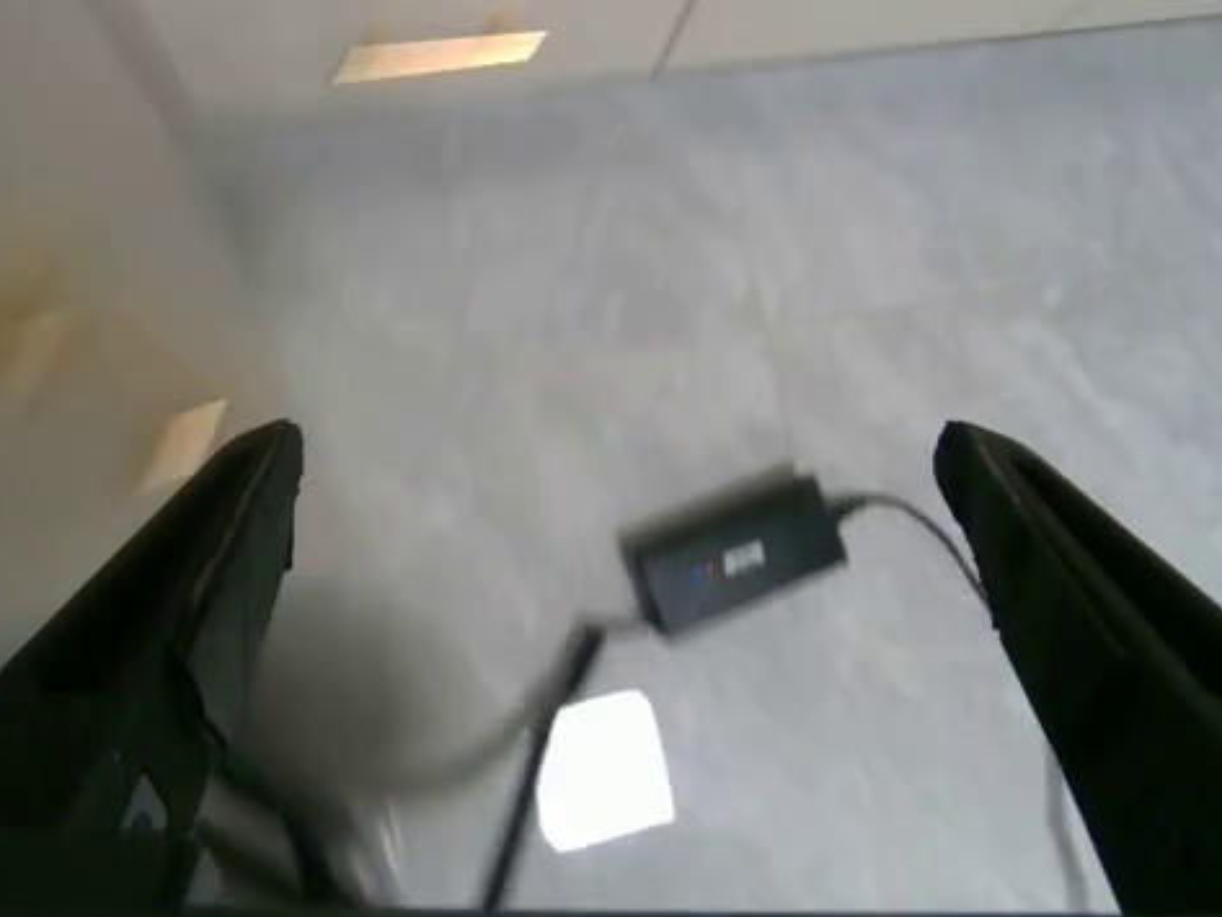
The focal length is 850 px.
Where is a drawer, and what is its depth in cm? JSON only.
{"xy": [251, 50], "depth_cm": 59.9}
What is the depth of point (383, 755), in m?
0.784
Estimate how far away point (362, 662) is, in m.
0.786
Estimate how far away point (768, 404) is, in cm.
86.6
